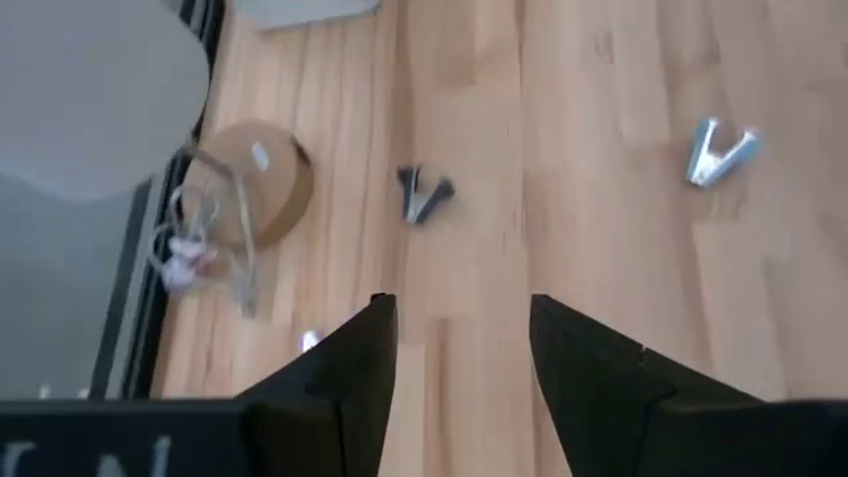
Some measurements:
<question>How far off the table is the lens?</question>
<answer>About 38.9 cm.</answer>
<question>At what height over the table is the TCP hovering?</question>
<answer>About 28.0 cm.</answer>
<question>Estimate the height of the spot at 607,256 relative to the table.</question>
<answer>About 0.0 cm.</answer>
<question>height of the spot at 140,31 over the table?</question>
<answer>About 22.1 cm.</answer>
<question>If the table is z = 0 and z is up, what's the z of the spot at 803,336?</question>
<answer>About 0.0 cm.</answer>
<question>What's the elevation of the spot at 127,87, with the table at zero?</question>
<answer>About 21.5 cm.</answer>
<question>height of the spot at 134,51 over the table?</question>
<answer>About 22.1 cm.</answer>
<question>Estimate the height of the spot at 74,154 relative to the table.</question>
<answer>About 21.2 cm.</answer>
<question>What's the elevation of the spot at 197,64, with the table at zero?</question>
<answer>About 18.0 cm.</answer>
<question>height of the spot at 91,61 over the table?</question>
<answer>About 23.7 cm.</answer>
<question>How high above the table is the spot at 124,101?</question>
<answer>About 21.3 cm.</answer>
